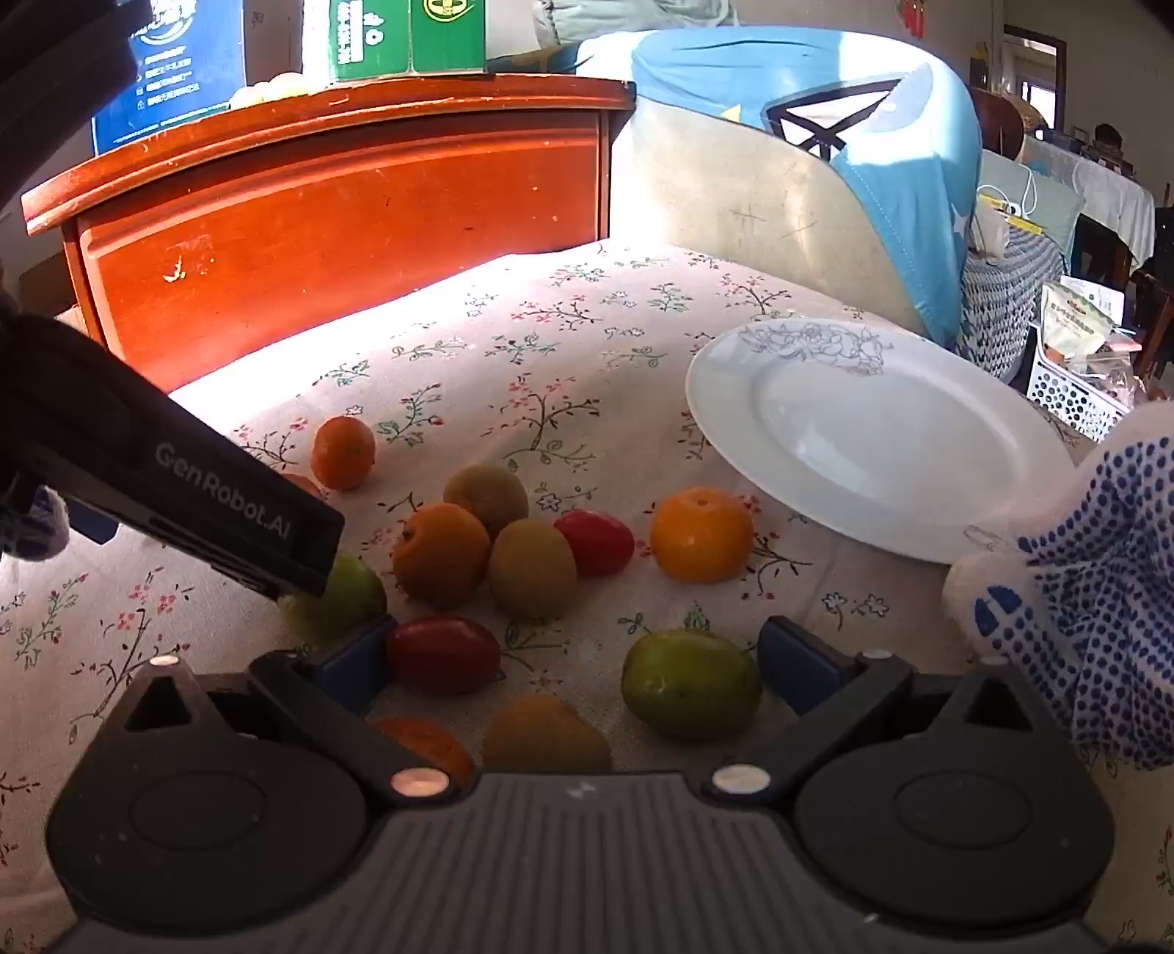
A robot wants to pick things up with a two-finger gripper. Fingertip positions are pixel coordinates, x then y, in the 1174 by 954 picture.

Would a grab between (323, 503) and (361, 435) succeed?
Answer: Yes

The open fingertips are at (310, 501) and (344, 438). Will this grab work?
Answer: Yes

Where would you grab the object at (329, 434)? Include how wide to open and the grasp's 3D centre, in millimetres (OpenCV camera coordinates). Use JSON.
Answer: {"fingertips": [[293, 487], [404, 450]], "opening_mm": 50, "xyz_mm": [-95, -10, 211]}

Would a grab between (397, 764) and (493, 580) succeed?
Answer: No

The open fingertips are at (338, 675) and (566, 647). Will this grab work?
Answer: Yes

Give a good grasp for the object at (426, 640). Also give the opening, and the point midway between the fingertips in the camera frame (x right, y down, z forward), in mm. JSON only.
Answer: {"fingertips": [[363, 639], [542, 691]], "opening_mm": 56, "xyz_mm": [-37, 48, 144]}

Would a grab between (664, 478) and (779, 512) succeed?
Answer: No

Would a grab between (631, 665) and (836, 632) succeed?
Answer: No

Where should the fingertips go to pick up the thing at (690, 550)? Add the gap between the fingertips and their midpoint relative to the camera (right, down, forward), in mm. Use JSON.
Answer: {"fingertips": [[616, 540], [777, 573]], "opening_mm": 54, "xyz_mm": [38, 21, 174]}

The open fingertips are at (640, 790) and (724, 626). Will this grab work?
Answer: Yes

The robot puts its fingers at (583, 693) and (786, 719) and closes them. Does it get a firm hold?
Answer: Yes

